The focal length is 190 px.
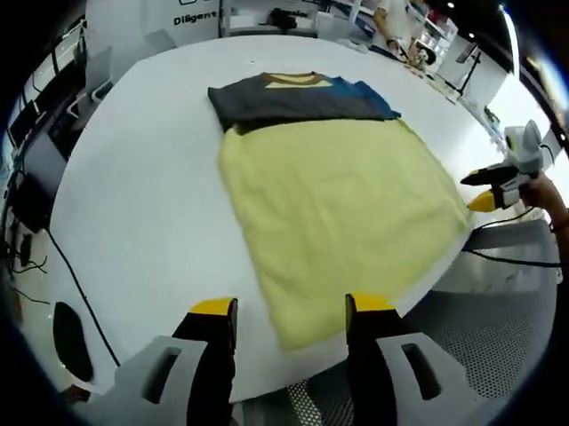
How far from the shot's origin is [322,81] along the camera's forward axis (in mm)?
336

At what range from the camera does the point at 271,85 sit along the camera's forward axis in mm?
294

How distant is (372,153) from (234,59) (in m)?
0.46

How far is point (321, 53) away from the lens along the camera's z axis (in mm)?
511

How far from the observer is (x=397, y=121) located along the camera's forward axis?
307 mm

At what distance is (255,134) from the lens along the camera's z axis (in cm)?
21.9

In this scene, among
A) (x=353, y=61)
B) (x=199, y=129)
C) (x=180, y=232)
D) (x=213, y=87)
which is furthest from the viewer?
(x=353, y=61)

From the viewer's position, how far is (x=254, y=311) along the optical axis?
13.2 centimetres

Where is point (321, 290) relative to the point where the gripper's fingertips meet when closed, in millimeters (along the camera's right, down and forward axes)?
(30, 14, 21)

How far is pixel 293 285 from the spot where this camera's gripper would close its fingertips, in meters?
0.02

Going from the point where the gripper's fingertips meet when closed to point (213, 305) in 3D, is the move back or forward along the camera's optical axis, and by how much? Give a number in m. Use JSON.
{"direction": "back", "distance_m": 0.037}

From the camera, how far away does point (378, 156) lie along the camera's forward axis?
0.23 m

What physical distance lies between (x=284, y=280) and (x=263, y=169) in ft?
0.38

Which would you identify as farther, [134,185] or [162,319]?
[134,185]

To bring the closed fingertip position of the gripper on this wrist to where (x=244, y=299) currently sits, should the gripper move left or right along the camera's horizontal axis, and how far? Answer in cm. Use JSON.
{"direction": "left", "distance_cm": 3.3}

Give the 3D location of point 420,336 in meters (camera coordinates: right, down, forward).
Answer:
(0.053, 0.050, 0.050)

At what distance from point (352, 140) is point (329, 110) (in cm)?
7.5

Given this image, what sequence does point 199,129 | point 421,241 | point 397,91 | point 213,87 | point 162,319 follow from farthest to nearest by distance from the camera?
point 397,91, point 213,87, point 199,129, point 421,241, point 162,319

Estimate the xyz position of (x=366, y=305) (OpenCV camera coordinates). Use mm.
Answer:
(40, 47, 82)

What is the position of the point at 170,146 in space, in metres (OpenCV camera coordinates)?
(-0.154, -0.086, 0.199)

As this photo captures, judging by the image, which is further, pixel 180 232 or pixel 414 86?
pixel 414 86

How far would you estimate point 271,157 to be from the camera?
204mm

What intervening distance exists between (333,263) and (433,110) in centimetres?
68.4

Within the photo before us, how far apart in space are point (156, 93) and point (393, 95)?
602 millimetres

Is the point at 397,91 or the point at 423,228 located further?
the point at 397,91

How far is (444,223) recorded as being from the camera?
200 millimetres

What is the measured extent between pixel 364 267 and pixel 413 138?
0.29 meters
